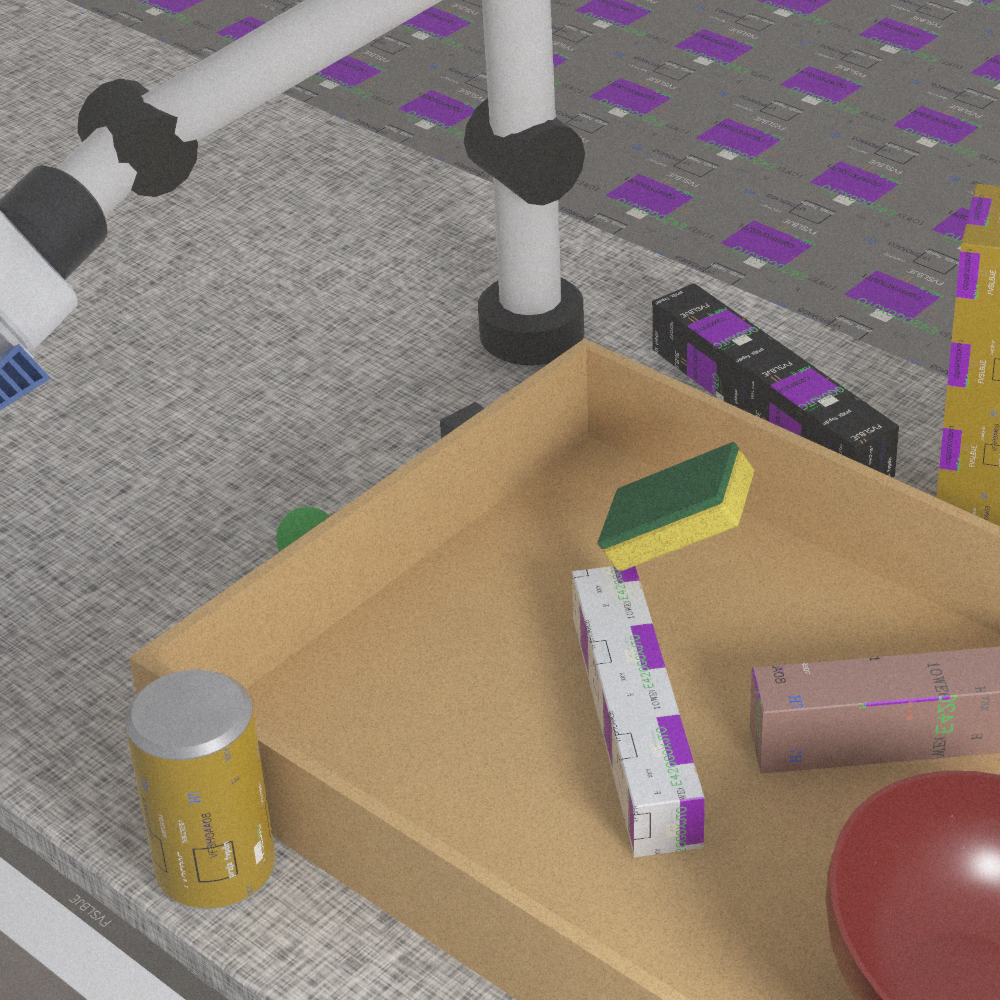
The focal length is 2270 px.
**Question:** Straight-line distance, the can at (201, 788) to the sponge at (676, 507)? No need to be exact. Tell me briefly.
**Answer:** ~1 foot

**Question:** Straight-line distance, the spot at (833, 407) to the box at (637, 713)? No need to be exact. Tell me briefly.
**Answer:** ~1 foot

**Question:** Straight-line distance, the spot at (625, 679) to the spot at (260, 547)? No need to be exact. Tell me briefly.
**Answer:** ~1 foot

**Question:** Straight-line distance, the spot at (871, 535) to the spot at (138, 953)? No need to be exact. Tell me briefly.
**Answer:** ~3 feet

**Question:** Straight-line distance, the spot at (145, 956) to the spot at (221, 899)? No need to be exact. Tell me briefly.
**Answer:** ~3 feet

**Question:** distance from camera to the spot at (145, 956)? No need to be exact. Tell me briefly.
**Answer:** Looks like 7 feet.

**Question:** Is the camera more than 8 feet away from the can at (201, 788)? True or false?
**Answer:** false

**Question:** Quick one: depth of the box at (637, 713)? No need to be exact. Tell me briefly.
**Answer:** Approximately 4 feet.

